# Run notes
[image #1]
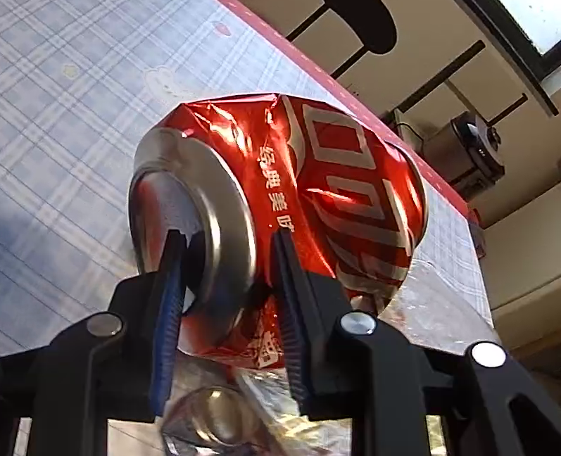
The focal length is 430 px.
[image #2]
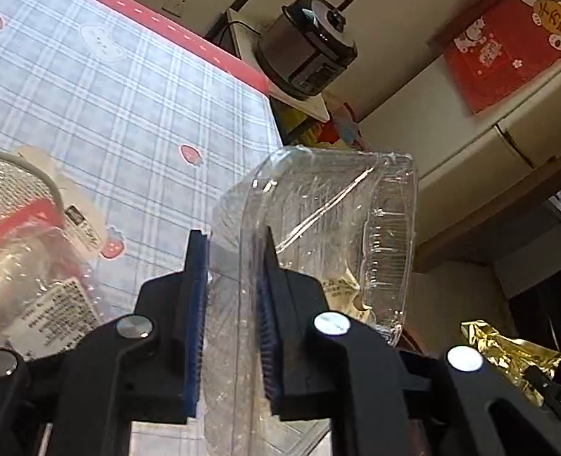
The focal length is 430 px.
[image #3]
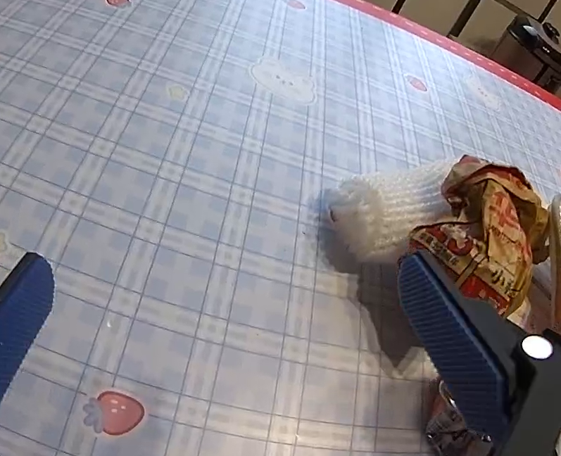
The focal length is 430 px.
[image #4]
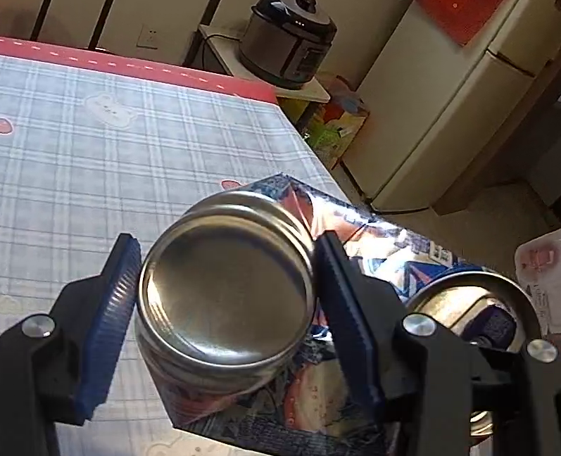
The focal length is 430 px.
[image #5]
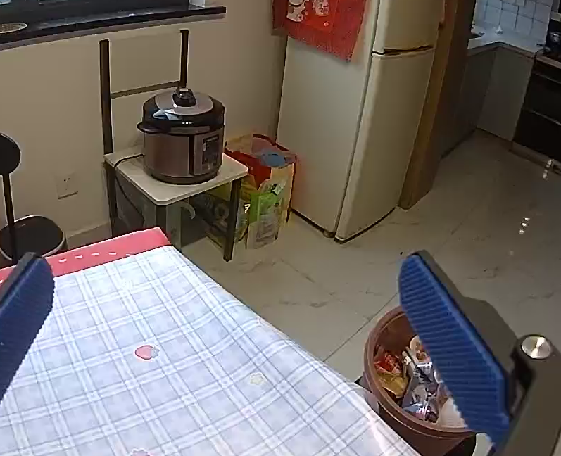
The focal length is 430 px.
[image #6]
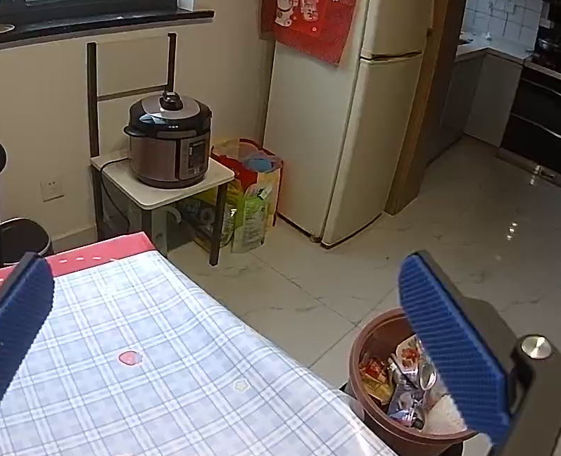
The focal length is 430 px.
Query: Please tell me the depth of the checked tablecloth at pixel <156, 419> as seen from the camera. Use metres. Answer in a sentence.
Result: The range from the camera to the checked tablecloth at pixel <156, 419> is 0.46 m.
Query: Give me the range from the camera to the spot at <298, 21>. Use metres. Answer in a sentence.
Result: The spot at <298, 21> lies at roughly 1.57 m from the camera.
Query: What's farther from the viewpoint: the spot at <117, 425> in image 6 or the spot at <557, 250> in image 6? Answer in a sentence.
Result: Of the spot at <117, 425> in image 6 and the spot at <557, 250> in image 6, the one farther from the camera is the spot at <557, 250> in image 6.
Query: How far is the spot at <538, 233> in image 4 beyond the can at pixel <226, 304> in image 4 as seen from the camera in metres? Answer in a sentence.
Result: From the viewpoint, the spot at <538, 233> in image 4 is farther than the can at pixel <226, 304> in image 4 by approximately 2.61 m.
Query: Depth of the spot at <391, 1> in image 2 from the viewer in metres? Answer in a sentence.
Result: From where the picture was taken, the spot at <391, 1> in image 2 is about 1.52 m away.
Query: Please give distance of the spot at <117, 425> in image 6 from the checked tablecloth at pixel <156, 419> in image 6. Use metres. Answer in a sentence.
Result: The actual distance between the spot at <117, 425> in image 6 and the checked tablecloth at pixel <156, 419> in image 6 is close to 0.05 m.
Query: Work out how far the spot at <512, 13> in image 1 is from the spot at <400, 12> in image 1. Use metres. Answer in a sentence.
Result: The actual distance between the spot at <512, 13> in image 1 and the spot at <400, 12> in image 1 is close to 0.54 m.
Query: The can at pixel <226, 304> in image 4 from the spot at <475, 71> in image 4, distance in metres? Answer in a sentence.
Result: The vector from the can at pixel <226, 304> in image 4 to the spot at <475, 71> in image 4 has a length of 1.60 m.
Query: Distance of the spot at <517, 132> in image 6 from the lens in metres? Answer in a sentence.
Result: The depth of the spot at <517, 132> in image 6 is 2.91 m.
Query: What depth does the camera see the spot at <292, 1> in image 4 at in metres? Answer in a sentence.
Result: The spot at <292, 1> in image 4 sits 1.21 m from the camera.
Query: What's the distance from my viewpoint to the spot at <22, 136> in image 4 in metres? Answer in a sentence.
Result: The range from the camera to the spot at <22, 136> in image 4 is 0.39 m.
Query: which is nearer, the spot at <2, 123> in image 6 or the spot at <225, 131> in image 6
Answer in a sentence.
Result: For the spot at <2, 123> in image 6 versus the spot at <225, 131> in image 6, closer to the camera is the spot at <2, 123> in image 6.
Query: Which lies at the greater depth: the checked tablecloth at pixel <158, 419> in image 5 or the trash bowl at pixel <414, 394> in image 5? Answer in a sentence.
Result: Comparing how far the checked tablecloth at pixel <158, 419> in image 5 and the trash bowl at pixel <414, 394> in image 5 are from the camera, the farther is the trash bowl.
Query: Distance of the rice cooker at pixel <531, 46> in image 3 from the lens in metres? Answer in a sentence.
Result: Seen from the camera, the rice cooker at pixel <531, 46> in image 3 lies at a depth of 1.14 m.
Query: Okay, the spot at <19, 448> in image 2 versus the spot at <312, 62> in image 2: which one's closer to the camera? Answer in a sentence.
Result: Looking at the spot at <19, 448> in image 2 and the spot at <312, 62> in image 2, the camera sits closer to the spot at <19, 448> in image 2.
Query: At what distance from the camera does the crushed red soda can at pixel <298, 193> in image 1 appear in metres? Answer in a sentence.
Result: Along the camera's viewing axis, the crushed red soda can at pixel <298, 193> in image 1 is 0.13 m out.
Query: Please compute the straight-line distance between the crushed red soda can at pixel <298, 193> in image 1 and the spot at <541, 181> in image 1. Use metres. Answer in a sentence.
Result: The straight-line distance between the crushed red soda can at pixel <298, 193> in image 1 and the spot at <541, 181> in image 1 is 2.19 m.
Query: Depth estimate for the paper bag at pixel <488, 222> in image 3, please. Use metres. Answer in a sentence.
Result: Looking through the camera, the paper bag at pixel <488, 222> in image 3 is about 0.25 m away.
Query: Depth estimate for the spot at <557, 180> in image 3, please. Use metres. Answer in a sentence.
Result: The camera sees the spot at <557, 180> in image 3 at a depth of 0.50 m.
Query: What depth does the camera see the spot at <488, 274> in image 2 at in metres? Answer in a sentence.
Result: The z-distance from the camera to the spot at <488, 274> in image 2 is 3.13 m.
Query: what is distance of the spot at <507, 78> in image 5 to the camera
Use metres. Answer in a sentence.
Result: The scene depth at the spot at <507, 78> in image 5 is 2.81 m.
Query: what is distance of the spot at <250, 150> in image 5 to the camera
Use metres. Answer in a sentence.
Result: Looking through the camera, the spot at <250, 150> in image 5 is about 1.95 m away.
